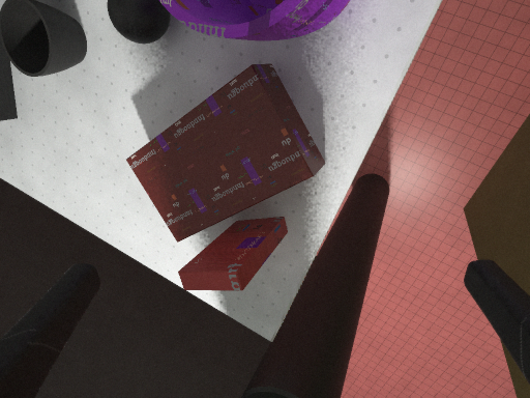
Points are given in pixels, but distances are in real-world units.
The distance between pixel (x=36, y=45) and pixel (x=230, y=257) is 9.5 inches.
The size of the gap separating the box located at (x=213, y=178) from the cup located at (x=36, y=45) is 3.4 inches.
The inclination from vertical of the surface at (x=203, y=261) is 0°.
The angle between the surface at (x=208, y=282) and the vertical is 90°.
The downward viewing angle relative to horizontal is 59°.
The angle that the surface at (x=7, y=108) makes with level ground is 90°.
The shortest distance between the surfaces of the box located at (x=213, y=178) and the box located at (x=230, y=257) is 0.4 inches.
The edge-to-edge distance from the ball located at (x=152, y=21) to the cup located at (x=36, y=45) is 1.9 inches.
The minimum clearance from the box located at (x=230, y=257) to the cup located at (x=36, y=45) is 7.0 inches.
